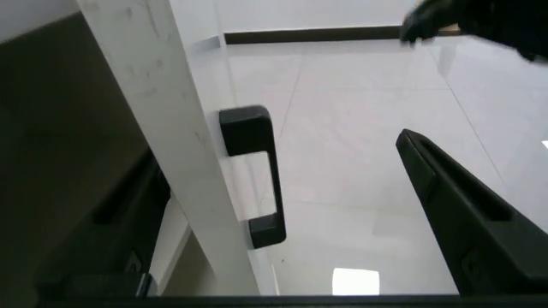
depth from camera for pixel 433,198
From where the picture was taken, pixel 433,198 is about 4.0 in away.
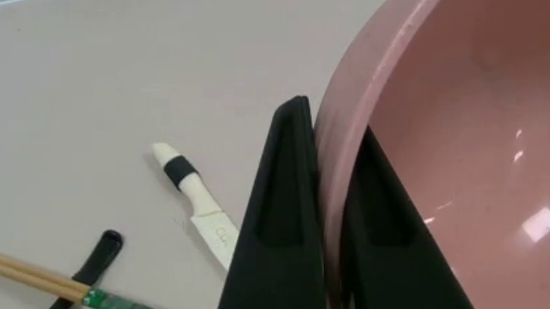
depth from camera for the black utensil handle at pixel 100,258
From where the picture was taken, the black utensil handle at pixel 100,258 is about 14.2 in away.
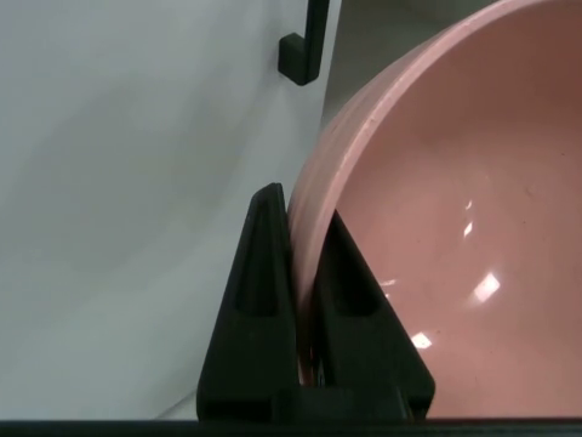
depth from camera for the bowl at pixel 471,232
From where the picture was taken, the bowl at pixel 471,232 is about 6.8 in away.
